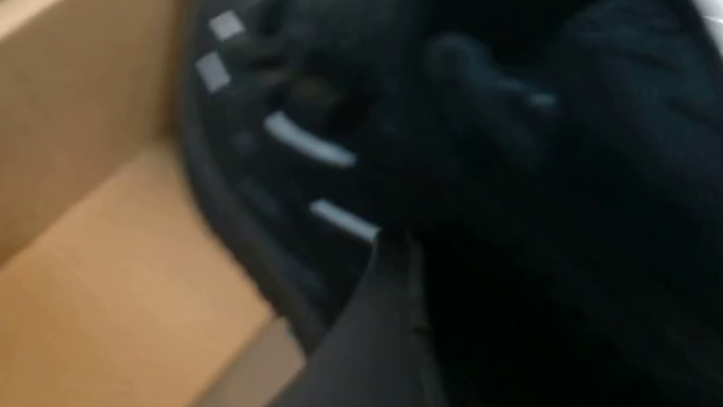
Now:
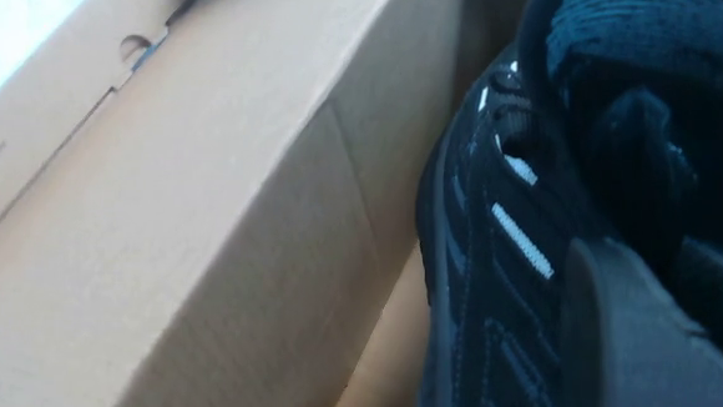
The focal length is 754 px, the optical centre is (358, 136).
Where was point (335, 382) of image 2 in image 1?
[12, 240]
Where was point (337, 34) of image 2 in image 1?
[32, 9]
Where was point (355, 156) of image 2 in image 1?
[30, 90]
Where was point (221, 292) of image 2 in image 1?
out of view
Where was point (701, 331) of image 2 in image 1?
on the gripper
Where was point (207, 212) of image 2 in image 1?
out of view
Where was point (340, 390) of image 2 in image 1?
[18, 247]
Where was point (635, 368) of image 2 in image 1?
on the gripper
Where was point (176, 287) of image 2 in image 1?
out of view
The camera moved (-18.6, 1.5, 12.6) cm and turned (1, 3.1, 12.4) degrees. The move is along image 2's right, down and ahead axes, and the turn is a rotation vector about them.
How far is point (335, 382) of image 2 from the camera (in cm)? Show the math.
Same point in image 1: (12, 240)
Lens distortion: small
With the camera's turn undone = (12, 240) rotated by (-1, -3.1, -12.4) degrees = (-7, 335)
Shift in x = -7 − 335 = -342 px
Pixels from centre = -7 − 358 = -365 px
Depth = (focal length × move right − pixels from centre × move ahead) ÷ shift = (754 × (-18.6) − (-365) × 12.6) ÷ (-342) = (-14024.4 − (-4599)) ÷ (-342) = -9425.4 ÷ (-342) = 27.6 cm
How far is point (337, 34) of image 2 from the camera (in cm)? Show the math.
Same point in image 1: (32, 9)
Lens distortion: small
With the camera's turn undone = (32, 9) rotated by (-1, -3.1, -12.4) degrees = (-36, 98)
Shift in x = -36 − 337 = -373 px
Pixels from centre = -36 − 358 = -394 px
Depth = (focal length × move right − pixels from centre × move ahead) ÷ shift = (754 × (-18.6) − (-394) × 12.6) ÷ (-373) = (-14024.4 − (-4964.4)) ÷ (-373) = -9060 ÷ (-373) = 24.3 cm
